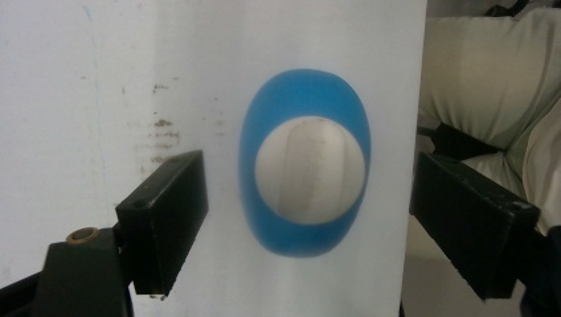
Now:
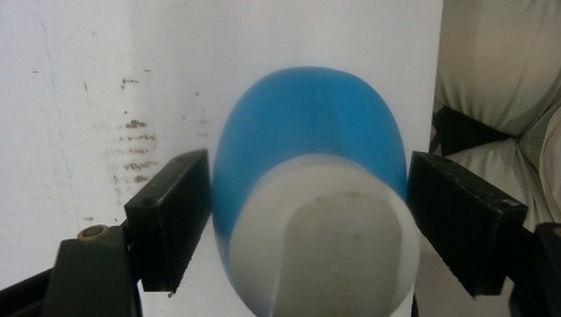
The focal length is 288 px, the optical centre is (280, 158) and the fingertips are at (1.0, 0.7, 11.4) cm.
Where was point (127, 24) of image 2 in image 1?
[161, 40]
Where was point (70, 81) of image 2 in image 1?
[111, 86]
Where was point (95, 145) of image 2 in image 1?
[128, 141]
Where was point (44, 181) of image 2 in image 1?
[82, 171]
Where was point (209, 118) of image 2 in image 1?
[225, 119]
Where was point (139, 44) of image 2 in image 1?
[170, 56]
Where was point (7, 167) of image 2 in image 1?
[52, 157]
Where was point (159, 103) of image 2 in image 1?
[183, 106]
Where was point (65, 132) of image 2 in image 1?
[103, 129]
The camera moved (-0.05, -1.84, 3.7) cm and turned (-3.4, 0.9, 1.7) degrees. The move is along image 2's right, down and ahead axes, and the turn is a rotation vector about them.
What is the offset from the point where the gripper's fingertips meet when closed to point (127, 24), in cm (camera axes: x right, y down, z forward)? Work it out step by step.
Match in image 1: (161, 40)
Lens distortion: small
With the camera's turn undone = (161, 40) rotated by (3.4, -0.9, -1.7) degrees = (149, 22)
Disparity in x = 149 - 127 = 22 px
Pixels from centre = 149 - 280 = -131 px
Depth = (focal length * move right - pixels from centre * move ahead) / disparity = (288 * (-0.05) - (-131) * 3.7) / 22 = (-14.4 - (-484.7)) / 22 = 470.3 / 22 = 21.4 cm
Right of the camera ~ -11.5 cm
Down from the camera ~ -10.1 cm
Offset = (right, down, depth) - fingertips = (-11.5, -10.1, 21.4) - (1.0, 0.7, 11.4) = (-12.5, -10.8, 10.0) cm
Would the fingertips close on that exact spot? no
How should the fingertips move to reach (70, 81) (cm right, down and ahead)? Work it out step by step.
Match in image 1: (111, 86)
Lens distortion: small
With the camera's turn undone = (111, 86) rotated by (3.4, -0.9, -1.7) degrees = (100, 72)
Disparity in x = 100 - 70 = 30 px
Pixels from centre = 100 - 280 = -180 px
Depth = (focal length * move right - pixels from centre * move ahead) / disparity = (288 * (-0.05) - (-180) * 3.7) / 30 = (-14.4 - (-666)) / 30 = 651.6 / 30 = 21.7 cm
Right of the camera ~ -16.0 cm
Down from the camera ~ -5.9 cm
Offset = (right, down, depth) - fingertips = (-16.0, -5.9, 21.7) - (1.0, 0.7, 11.4) = (-17.0, -6.6, 10.3) cm
Would the fingertips close on that exact spot? no
